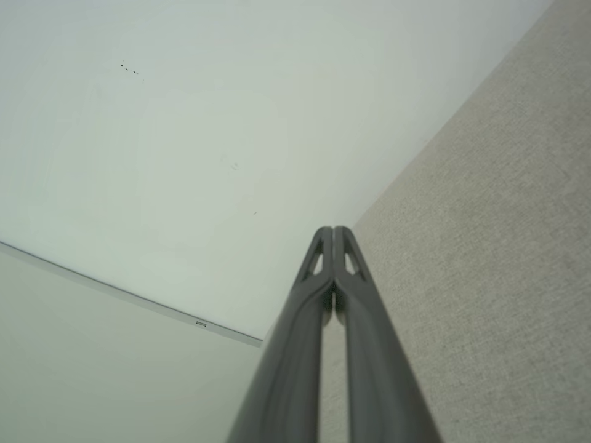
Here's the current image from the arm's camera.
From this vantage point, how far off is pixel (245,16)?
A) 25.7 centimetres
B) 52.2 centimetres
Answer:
B
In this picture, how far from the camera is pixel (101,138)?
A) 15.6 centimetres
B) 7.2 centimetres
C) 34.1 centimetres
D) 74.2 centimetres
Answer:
D
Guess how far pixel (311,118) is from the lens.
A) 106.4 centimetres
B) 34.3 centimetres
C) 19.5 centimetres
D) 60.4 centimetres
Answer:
D
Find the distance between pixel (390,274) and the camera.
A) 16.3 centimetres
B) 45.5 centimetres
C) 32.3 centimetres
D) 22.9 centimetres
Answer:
C
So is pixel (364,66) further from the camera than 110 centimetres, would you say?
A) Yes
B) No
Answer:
B
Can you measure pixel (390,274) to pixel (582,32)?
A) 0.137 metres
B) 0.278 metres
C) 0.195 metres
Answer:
B
